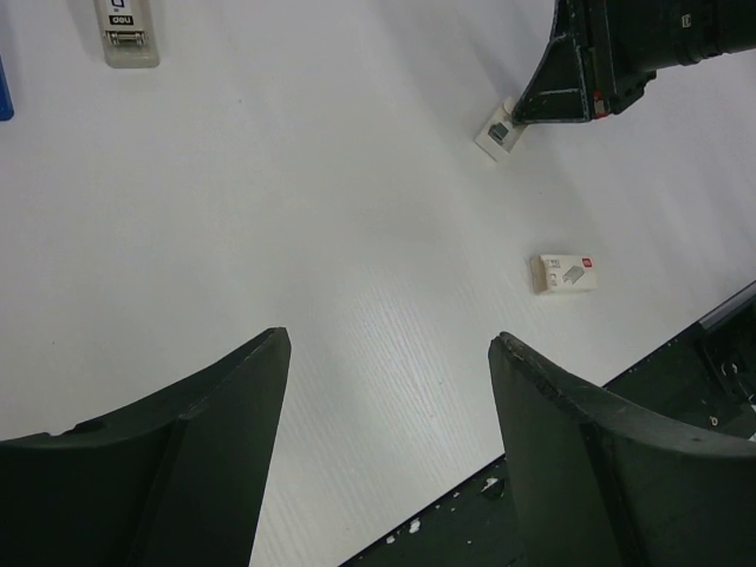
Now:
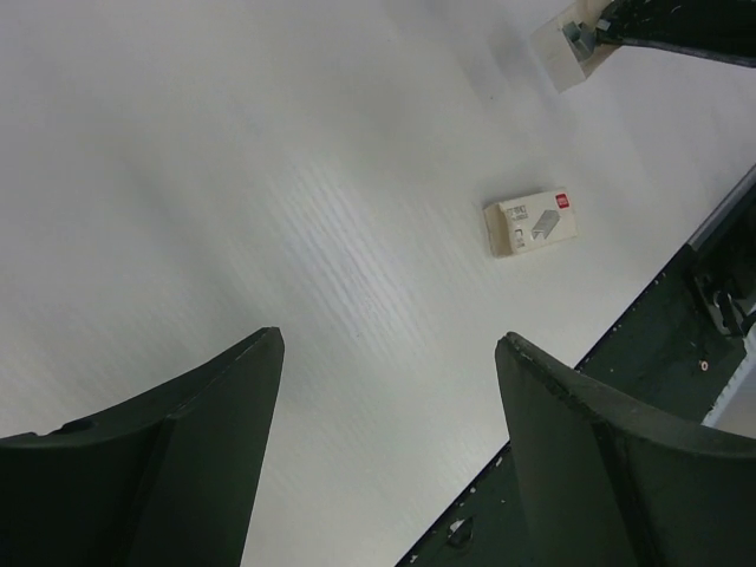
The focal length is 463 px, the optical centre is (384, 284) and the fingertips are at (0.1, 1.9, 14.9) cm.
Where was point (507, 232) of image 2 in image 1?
[545, 274]
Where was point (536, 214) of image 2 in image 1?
[567, 267]
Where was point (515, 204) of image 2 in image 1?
[552, 258]
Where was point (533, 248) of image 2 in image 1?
[564, 291]
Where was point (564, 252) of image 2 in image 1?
[588, 299]
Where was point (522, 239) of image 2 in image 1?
[555, 280]
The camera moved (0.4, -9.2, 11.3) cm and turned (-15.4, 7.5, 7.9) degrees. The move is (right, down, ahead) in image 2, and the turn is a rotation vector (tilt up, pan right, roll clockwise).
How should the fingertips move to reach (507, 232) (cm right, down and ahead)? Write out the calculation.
Match in image 1: (545, 274)
Lens distortion: small
With the camera's turn undone = (545, 274) rotated by (15.4, -7.5, -7.9) degrees = (474, 130)
Disparity in y = 130 - 232 = -102 px
Pixels from centre = 130 - 284 = -154 px
Depth = (focal length * move down - pixels from centre * move ahead) / disparity = (463 * (-9.2) - (-154) * 11.3) / (-102) = (-4259.6 - (-1740.2)) / (-102) = -2519.4 / (-102) = 24.7 cm
Right of the camera = (x - centre x) * depth / focal length = (507 - 384) * 24.7 / 463 = 6.6 cm
Down from the camera = (y - centre y) * depth / focal length = (232 - 284) * 24.7 / 463 = -2.8 cm
From the fingertips = (right, down, depth) - fingertips = (6.6, -2.8, 24.7) - (0.1, 1.9, 14.9) = (6.5, -4.7, 9.8) cm
Would the fingertips close on that exact spot? no
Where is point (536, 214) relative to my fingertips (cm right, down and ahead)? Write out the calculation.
Match in image 1: (567, 267)
Lens distortion: small
With the camera's turn undone = (567, 267) rotated by (15.4, -7.5, -7.9) degrees = (495, 120)
Disparity in y = 120 - 214 = -94 px
Pixels from centre = 120 - 284 = -164 px
Depth = (focal length * move down - pixels from centre * move ahead) / disparity = (463 * (-9.2) - (-164) * 11.3) / (-94) = (-4259.6 - (-1853.2)) / (-94) = -2406.4 / (-94) = 25.6 cm
Right of the camera = (x - centre x) * depth / focal length = (536 - 384) * 25.6 / 463 = 8.4 cm
Down from the camera = (y - centre y) * depth / focal length = (214 - 284) * 25.6 / 463 = -3.9 cm
From the fingertips = (right, down, depth) - fingertips = (8.4, -3.9, 25.6) - (0.1, 1.9, 14.9) = (8.3, -5.8, 10.7) cm
Would the fingertips close on that exact spot? no
